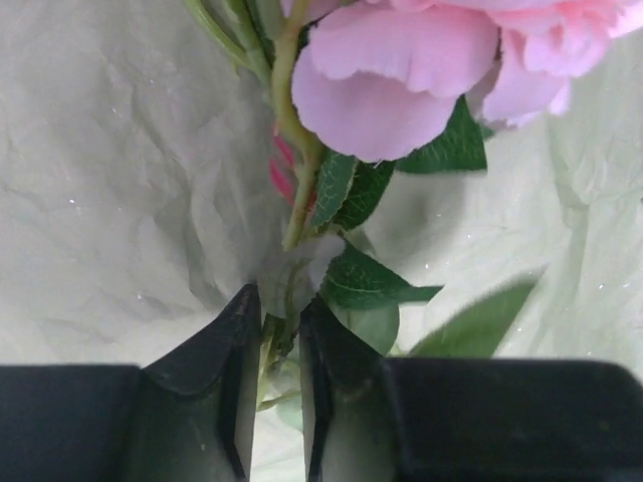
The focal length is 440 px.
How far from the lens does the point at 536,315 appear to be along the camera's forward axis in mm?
180

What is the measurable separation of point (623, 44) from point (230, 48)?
10.3 centimetres

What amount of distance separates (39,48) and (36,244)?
5.7cm

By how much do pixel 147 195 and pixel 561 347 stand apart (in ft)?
0.589

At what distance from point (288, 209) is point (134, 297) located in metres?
0.061

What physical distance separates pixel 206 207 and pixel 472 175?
8.1 cm

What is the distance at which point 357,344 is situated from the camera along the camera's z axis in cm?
9.3

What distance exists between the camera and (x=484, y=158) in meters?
0.125

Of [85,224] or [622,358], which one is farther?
[622,358]

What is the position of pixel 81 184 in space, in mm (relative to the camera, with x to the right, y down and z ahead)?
(-66, -16, 115)

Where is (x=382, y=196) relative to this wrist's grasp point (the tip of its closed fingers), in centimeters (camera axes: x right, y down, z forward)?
(3.2, -3.1, -2.4)

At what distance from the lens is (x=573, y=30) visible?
7.5 centimetres

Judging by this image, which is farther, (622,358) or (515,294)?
(622,358)

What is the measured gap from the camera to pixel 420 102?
76mm

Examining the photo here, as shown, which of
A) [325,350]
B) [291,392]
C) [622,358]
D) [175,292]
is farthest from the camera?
[622,358]

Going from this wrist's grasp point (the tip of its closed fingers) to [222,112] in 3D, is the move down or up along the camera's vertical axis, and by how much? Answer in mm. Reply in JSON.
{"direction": "up", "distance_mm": 52}

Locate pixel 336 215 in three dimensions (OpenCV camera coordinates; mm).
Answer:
(4, -7, 123)

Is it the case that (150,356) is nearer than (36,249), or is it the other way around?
(36,249)

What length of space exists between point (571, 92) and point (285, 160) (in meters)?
0.082

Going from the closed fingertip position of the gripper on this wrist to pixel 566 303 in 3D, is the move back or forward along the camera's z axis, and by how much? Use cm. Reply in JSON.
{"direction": "forward", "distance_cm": 3.1}

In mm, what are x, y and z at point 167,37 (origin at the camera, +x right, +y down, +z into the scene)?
(-37, -48, 100)

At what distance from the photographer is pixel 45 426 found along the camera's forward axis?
0.096 ft

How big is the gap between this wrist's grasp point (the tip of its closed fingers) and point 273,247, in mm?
20

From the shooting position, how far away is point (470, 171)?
0.130 m

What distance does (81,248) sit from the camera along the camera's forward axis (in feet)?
0.412

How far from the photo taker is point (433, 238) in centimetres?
14.7

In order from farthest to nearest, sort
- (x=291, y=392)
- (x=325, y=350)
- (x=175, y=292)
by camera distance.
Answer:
(x=291, y=392)
(x=175, y=292)
(x=325, y=350)
